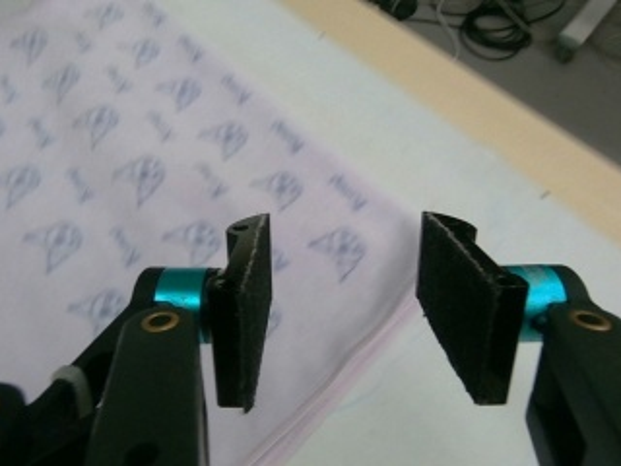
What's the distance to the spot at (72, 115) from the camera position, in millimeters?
around 278 mm
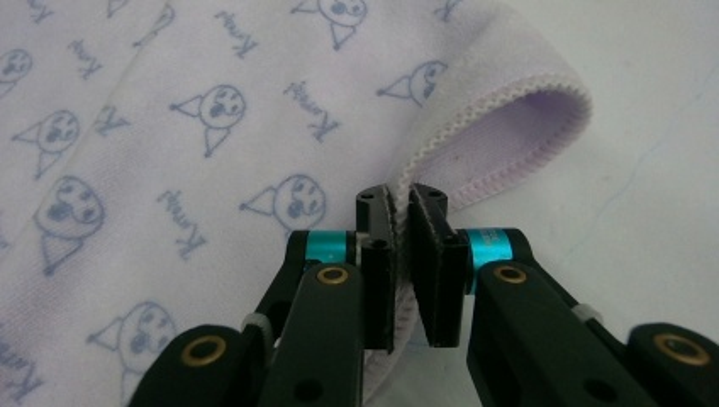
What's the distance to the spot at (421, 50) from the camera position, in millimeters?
around 125 mm
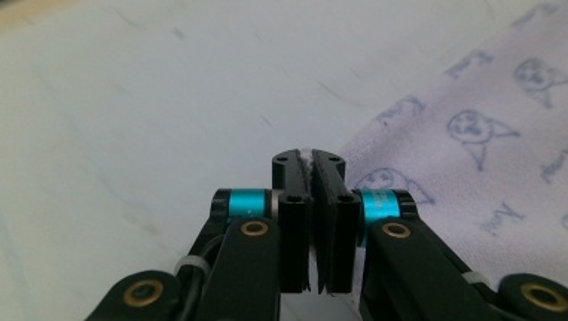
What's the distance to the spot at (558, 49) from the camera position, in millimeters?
around 210 mm
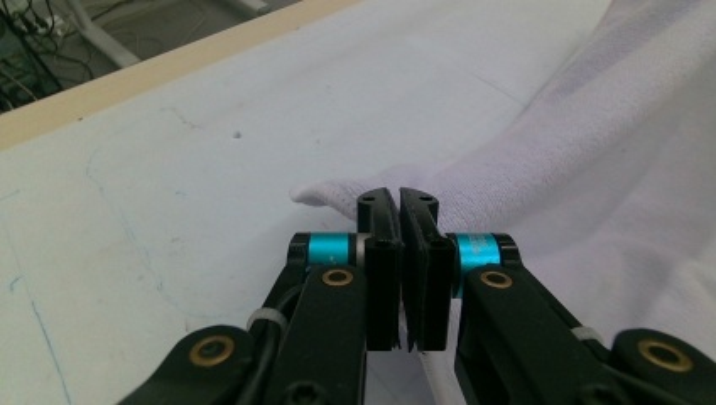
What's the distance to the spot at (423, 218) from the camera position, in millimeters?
around 95 mm
